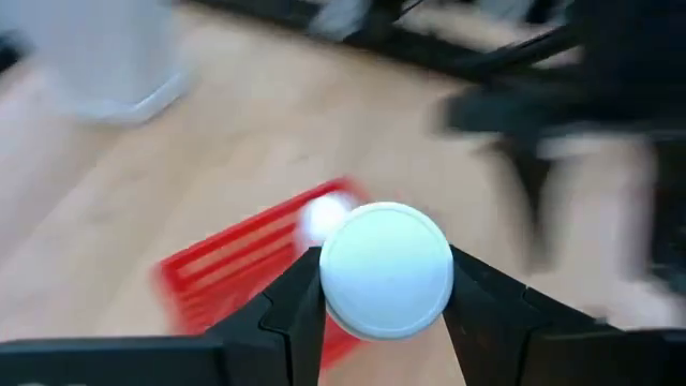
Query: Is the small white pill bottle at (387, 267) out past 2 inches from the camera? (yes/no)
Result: Yes.
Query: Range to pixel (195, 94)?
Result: The camera is 38.6 centimeters from pixel (195, 94).
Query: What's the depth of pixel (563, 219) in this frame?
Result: That's 35.3 centimeters.
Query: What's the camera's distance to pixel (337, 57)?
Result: It's roughly 44.8 centimeters from the lens.
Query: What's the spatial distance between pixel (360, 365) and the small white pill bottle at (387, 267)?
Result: Straight line: 20.2 centimeters.
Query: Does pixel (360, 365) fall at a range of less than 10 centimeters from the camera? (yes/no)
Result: No.
